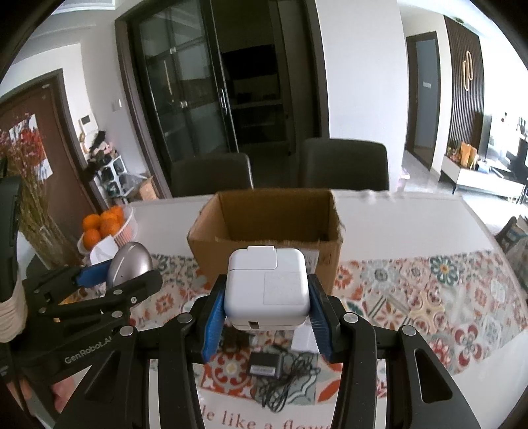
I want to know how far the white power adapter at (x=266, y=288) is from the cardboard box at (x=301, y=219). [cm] I'd say 32.6 cm.
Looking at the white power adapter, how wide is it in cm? I'd estimate 4.3 cm.
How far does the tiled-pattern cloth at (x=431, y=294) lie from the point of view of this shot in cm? Looks like 30.6 cm.
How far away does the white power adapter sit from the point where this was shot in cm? I'd estimate 10.1 cm.
